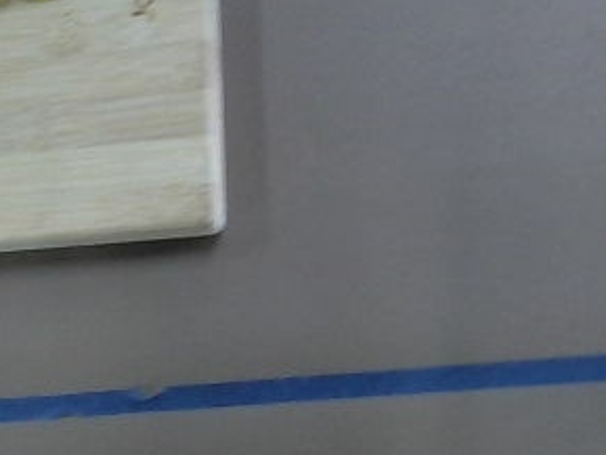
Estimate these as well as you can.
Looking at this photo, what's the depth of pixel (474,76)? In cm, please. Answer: 39
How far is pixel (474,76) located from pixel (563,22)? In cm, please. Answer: 4
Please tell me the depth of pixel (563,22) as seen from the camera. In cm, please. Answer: 38
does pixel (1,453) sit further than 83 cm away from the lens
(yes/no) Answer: no
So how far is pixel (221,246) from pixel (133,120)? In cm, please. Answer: 6
